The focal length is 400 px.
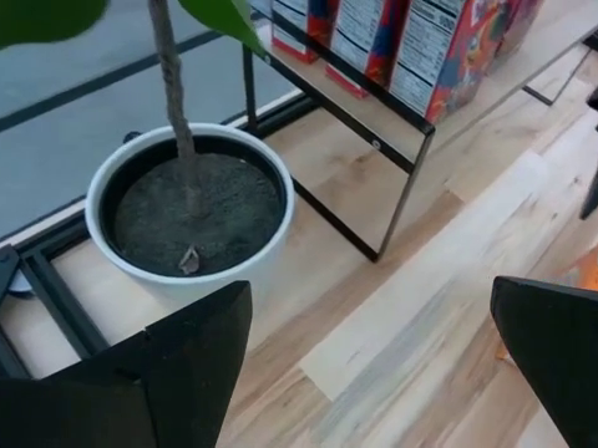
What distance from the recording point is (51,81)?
1748 mm

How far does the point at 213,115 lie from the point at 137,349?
168.6 centimetres

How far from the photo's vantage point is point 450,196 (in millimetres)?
464

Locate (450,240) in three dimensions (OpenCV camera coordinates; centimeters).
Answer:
(16.6, 1.8, 43.0)

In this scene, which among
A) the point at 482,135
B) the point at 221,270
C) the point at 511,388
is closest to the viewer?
the point at 221,270

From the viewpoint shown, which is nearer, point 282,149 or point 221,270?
point 221,270

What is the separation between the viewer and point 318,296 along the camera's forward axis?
38.9 centimetres

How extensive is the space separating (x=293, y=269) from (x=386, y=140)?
6.50 inches

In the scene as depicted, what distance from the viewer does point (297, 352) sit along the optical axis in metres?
0.36

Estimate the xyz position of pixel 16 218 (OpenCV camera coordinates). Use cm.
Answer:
(-91.2, -1.8, 138.3)

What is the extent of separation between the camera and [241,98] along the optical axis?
1.71 m

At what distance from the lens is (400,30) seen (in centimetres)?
28.4

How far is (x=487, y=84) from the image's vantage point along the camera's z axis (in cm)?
34.9

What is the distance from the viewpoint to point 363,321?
1.235 ft

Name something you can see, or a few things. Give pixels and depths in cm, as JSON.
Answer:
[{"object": "plant pot", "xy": [191, 204], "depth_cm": 27.9}]

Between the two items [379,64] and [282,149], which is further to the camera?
[282,149]

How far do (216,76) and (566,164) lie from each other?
5.159 ft

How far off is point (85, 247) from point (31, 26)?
0.35 metres
